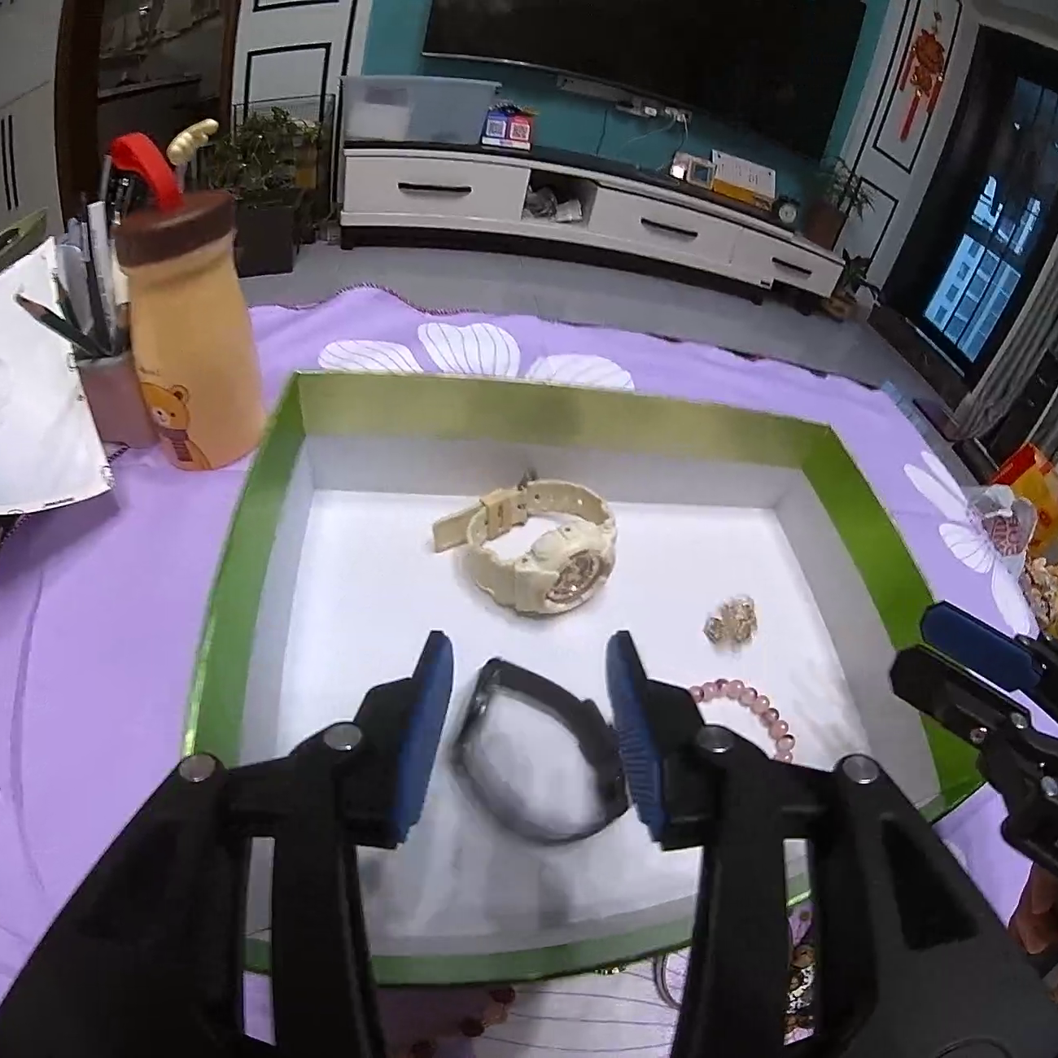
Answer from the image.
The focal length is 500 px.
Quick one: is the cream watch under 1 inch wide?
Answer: no
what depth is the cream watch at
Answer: 7.6 inches or so.
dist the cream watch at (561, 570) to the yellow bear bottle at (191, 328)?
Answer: It's about 7.9 inches.
